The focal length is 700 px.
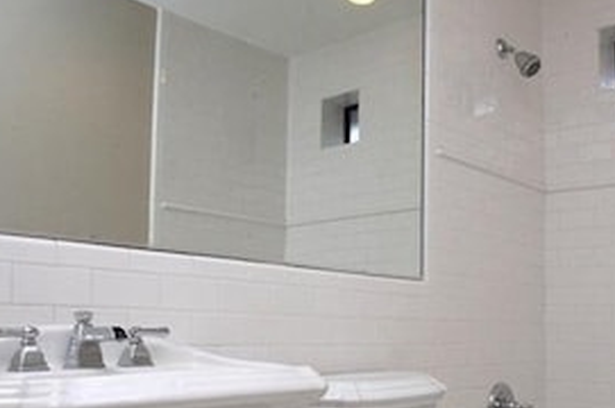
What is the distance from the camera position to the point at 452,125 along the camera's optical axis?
2.38 m

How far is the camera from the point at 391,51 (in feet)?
7.84

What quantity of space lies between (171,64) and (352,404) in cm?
102

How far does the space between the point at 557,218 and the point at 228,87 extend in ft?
4.59

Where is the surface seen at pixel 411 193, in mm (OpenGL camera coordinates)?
(346, 31, -2268)

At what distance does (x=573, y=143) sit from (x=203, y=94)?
148 centimetres

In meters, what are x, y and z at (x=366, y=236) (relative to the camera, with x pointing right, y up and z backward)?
(0.19, -0.10, -2.17)

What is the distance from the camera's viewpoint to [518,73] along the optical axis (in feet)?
8.81

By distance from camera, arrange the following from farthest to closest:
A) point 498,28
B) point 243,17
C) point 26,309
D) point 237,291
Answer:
point 498,28 → point 243,17 → point 237,291 → point 26,309

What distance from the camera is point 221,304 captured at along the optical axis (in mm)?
1671

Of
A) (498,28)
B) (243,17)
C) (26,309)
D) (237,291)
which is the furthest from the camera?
(498,28)

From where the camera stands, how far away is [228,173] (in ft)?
6.63

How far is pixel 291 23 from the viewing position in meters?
2.32

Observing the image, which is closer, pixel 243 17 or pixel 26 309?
pixel 26 309

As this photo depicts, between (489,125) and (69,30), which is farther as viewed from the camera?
(489,125)

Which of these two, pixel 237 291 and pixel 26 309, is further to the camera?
pixel 237 291

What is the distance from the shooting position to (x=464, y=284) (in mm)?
2326

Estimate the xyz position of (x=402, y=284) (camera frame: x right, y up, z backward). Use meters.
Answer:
(0.30, -0.25, -2.12)

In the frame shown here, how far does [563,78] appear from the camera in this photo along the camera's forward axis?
279cm

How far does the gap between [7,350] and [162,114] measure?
821mm

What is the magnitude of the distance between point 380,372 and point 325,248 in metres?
0.40

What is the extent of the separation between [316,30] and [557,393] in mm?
1610

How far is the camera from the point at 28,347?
1.27 metres
